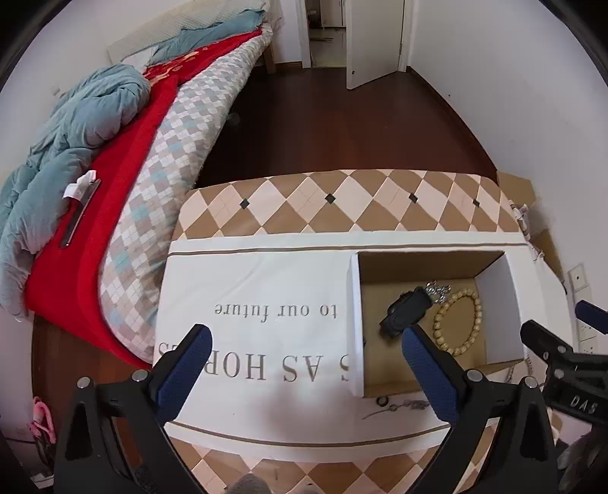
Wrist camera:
Q: Which is the more distant of the spot at pixel (x=173, y=153) and the spot at pixel (x=113, y=336)?
A: The spot at pixel (x=173, y=153)
Q: Let me know the depth of the spot at pixel (x=237, y=266). I need it in inches.
A: Approx. 11.2 in
Q: Which one is more distant from the lens: the spot at pixel (x=475, y=227) or the spot at pixel (x=483, y=165)?
A: The spot at pixel (x=483, y=165)
Q: Ranking the spot at pixel (x=198, y=300) and the spot at pixel (x=498, y=193) by distance from the camera, which comes out farther?
A: The spot at pixel (x=498, y=193)
Q: I want to know how far the spot at pixel (x=237, y=266) is from the spot at pixel (x=113, y=336). I need it in inches.
A: Approx. 10.2 in
